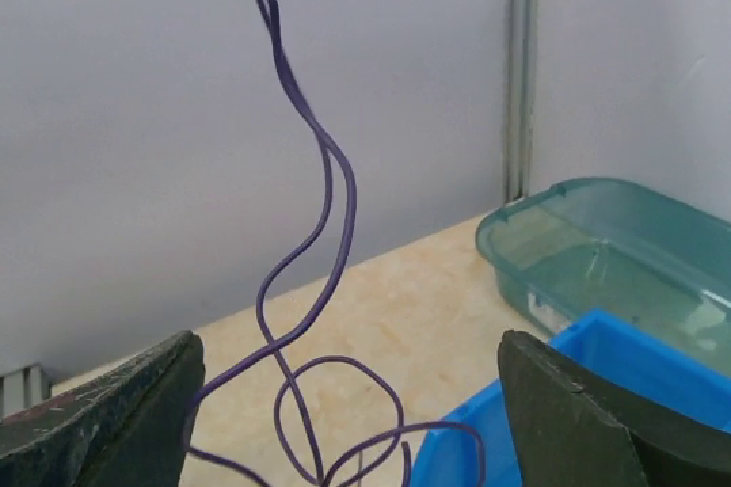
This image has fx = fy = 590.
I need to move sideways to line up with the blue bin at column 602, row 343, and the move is two hundred fifteen millimetres right.
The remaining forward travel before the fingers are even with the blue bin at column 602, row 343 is two hundred two millimetres.
